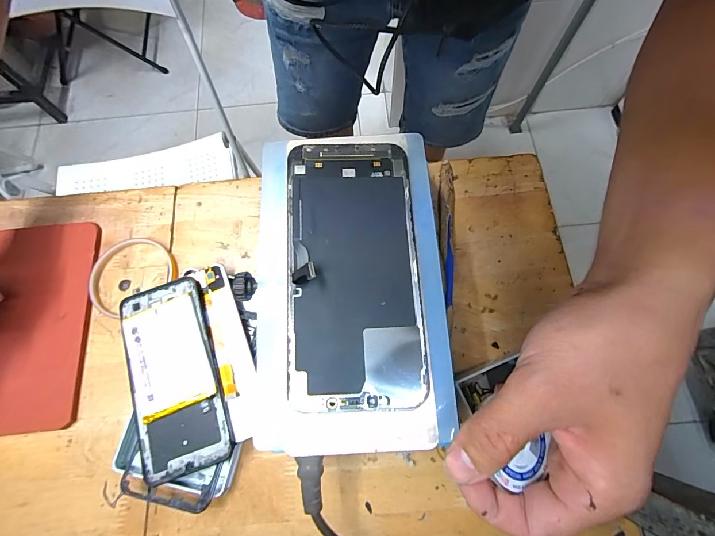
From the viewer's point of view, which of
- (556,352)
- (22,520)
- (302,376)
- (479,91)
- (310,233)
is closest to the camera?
(556,352)

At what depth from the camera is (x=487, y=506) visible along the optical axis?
0.534 ft

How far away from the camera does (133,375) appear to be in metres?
0.293

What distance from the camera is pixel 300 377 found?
184mm

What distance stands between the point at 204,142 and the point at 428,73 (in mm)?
471

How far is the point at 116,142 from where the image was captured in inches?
48.74

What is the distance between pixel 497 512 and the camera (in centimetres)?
16.1

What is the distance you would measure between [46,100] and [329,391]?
162.1cm

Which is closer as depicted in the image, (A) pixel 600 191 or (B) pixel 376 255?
(B) pixel 376 255

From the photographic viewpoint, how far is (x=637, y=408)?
13.6 cm

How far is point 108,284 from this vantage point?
34.7 cm

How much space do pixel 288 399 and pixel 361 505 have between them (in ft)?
0.543

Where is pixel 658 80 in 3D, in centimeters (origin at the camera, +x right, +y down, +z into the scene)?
(18.5, -11.5, 21.1)

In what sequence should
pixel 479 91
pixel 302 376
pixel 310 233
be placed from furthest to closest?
pixel 479 91
pixel 310 233
pixel 302 376

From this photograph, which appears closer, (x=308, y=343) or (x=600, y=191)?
(x=308, y=343)

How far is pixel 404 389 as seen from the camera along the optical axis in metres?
0.180

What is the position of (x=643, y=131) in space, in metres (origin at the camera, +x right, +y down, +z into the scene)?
(0.170, -0.081, 0.204)

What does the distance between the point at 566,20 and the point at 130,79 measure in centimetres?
147.4

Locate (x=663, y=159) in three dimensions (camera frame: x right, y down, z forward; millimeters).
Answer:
(164, -59, 184)

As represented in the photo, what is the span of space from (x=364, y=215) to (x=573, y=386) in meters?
0.136

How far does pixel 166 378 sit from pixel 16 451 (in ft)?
0.488

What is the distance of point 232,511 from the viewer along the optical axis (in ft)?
0.926
